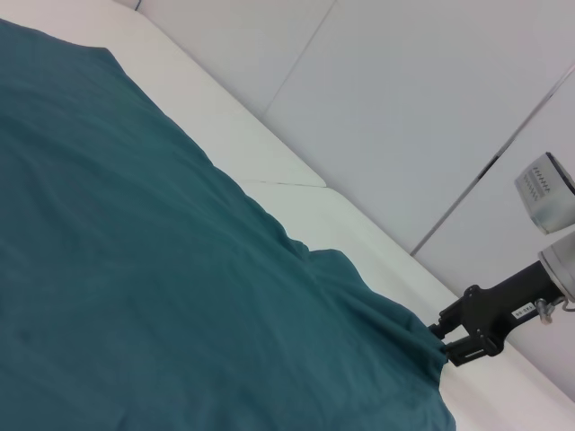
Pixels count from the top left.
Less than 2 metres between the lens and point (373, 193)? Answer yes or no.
Yes.
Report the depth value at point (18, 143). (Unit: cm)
About 45.5 centimetres.
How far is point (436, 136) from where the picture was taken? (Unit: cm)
Estimated at 85.5 centimetres.
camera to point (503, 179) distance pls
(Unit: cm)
I'd say 80.8 centimetres.
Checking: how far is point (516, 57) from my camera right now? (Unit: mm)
About 788 millimetres.
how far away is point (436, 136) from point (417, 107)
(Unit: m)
0.057 metres or so.
